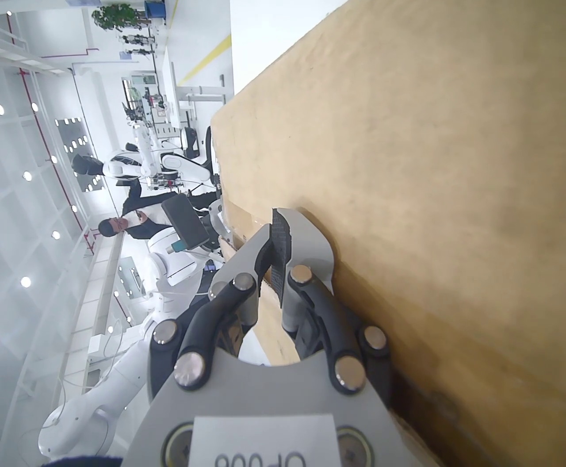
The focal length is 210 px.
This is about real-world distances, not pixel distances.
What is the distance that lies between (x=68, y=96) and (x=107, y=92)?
933 millimetres

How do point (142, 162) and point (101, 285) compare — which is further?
point (101, 285)

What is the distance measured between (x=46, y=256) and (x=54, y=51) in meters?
4.864

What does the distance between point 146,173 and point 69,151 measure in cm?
590.3

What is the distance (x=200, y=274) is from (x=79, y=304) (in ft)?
22.585

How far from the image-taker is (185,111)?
12.341 ft

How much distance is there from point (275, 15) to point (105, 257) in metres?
7.492

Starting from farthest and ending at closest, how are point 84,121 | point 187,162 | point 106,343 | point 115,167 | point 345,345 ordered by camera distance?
point 84,121 > point 106,343 > point 187,162 > point 115,167 > point 345,345

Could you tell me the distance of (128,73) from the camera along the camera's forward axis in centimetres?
534.0

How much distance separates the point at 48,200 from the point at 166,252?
6927mm

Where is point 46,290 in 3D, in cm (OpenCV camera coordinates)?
(-476.4, 135.5, 420.5)

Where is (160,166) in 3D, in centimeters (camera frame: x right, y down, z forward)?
(-105.4, -55.5, 197.5)

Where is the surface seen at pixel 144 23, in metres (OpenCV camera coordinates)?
(-2.857, -4.584, 4.390)

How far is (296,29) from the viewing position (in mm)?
286

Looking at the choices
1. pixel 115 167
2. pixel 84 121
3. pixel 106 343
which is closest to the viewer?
pixel 115 167

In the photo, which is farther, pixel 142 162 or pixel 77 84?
pixel 77 84

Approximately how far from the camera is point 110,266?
578.4 centimetres

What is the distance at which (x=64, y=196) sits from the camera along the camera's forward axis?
550.1 cm

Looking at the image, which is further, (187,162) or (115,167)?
(187,162)

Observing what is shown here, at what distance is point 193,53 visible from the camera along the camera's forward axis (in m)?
3.067

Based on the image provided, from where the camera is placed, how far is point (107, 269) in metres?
5.744

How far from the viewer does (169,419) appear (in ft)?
0.160

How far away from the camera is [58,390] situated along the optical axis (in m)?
3.607
